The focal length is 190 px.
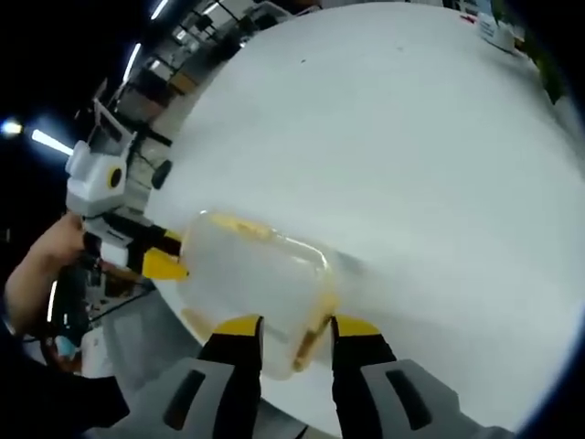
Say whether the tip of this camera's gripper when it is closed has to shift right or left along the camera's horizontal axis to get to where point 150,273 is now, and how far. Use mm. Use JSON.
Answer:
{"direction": "left", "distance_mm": 150}

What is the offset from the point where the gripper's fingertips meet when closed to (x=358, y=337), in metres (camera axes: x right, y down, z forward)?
(0.019, -0.002, -0.049)

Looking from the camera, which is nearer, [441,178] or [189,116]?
[441,178]

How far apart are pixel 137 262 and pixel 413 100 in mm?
375

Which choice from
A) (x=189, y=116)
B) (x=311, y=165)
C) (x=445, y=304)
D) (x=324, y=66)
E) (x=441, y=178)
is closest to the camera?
(x=445, y=304)

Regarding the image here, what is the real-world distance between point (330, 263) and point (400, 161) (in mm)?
135

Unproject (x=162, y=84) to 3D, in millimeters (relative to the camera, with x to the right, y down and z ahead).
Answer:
(-3287, -3469, 2917)

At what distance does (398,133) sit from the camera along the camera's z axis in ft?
0.617

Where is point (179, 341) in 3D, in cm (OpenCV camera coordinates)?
(-21.5, 21.6, 26.3)

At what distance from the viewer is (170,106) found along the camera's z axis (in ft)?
11.440

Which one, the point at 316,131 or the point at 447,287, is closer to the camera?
the point at 447,287

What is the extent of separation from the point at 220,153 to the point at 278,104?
5.76 inches

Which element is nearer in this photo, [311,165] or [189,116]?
[311,165]

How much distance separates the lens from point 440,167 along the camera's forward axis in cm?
15.7

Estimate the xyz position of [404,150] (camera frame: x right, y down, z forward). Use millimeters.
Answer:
(122, -84, 181)

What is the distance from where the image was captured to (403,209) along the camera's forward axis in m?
0.170

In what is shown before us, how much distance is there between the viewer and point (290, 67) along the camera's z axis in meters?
0.333

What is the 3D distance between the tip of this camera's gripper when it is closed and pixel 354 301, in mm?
67

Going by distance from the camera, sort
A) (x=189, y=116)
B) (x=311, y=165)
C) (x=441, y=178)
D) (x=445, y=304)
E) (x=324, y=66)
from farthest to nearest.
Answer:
(x=189, y=116)
(x=324, y=66)
(x=311, y=165)
(x=441, y=178)
(x=445, y=304)

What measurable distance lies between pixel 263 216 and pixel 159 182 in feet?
1.450

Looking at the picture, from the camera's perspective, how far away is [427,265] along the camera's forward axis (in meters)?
0.147

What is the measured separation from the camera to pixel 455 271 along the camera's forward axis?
13.1 centimetres

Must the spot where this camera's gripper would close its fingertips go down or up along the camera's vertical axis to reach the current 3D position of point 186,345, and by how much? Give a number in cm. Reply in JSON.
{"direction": "down", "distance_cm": 16.2}

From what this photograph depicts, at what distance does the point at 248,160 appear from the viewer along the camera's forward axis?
0.295 m

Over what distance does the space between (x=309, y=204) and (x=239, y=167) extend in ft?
0.503

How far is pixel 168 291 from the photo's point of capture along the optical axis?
1.079 feet

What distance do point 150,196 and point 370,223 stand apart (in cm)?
68.7
